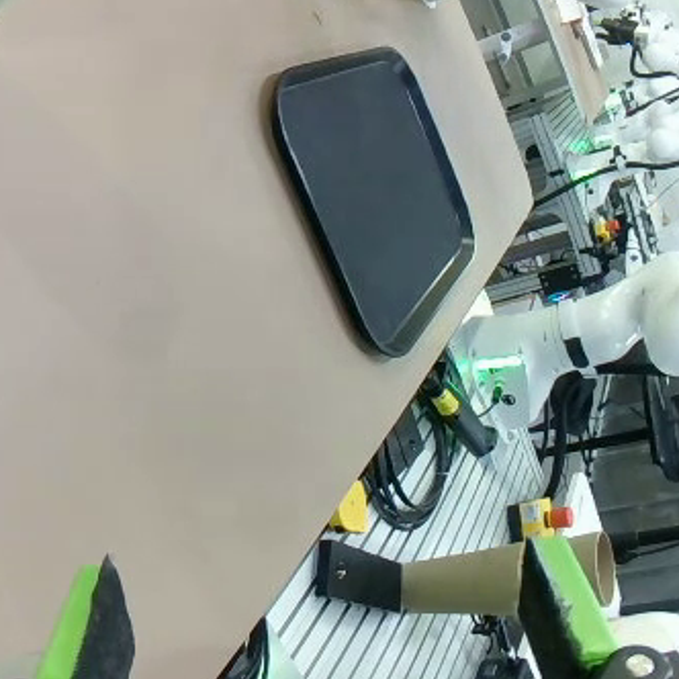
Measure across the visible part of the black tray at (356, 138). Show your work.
True size ≈ 26.1 cm
Edges: (326, 63), (431, 316)
Size in pixels = √((431 - 326)² + (316 - 63)²) = 274 px
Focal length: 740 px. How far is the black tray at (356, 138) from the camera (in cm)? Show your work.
Distance = focal length · true size / size in pixels = 740 · 26.1 / 274 = 70.5 cm
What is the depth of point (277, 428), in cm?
49.0
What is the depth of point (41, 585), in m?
0.31
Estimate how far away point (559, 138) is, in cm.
263.1
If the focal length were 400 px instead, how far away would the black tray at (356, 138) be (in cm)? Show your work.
Distance = focal length · true size / size in pixels = 400 · 26.1 / 274 = 38.1 cm
